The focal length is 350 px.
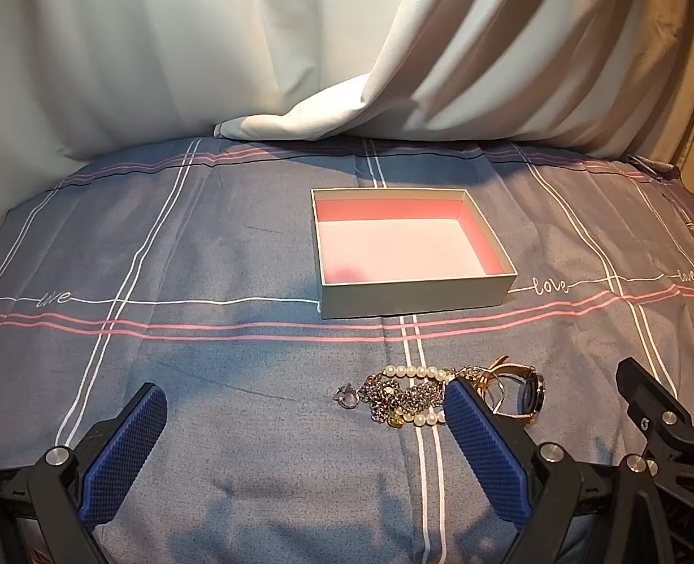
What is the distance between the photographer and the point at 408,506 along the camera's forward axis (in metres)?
0.210

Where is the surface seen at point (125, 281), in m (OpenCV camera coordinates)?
(-0.256, -0.001, 0.346)

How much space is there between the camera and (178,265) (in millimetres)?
365

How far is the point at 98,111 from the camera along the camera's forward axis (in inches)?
16.85

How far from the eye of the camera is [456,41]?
0.350 meters

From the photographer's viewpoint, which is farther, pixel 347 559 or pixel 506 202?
pixel 506 202

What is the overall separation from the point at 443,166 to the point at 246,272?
352mm

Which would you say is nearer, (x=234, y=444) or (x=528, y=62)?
(x=234, y=444)

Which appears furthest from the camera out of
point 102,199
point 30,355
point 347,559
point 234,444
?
point 102,199

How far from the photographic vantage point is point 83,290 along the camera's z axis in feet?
1.087

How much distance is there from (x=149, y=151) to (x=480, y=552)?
738 mm

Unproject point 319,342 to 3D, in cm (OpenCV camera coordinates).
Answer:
(-2.5, 5.4, 31.1)

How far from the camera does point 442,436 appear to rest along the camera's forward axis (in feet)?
0.824

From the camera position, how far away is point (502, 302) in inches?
13.75

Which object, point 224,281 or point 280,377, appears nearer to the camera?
point 280,377

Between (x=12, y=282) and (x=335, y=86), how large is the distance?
56.4 cm

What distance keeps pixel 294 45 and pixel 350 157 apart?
20.6 centimetres

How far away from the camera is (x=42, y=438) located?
20.0 centimetres

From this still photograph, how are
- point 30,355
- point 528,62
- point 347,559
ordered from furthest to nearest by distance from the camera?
point 528,62
point 30,355
point 347,559

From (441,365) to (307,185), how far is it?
0.993 ft

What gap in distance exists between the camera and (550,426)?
251 mm

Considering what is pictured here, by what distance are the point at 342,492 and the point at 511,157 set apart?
0.593 meters

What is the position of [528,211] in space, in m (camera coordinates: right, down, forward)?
(0.271, -0.103, 0.458)
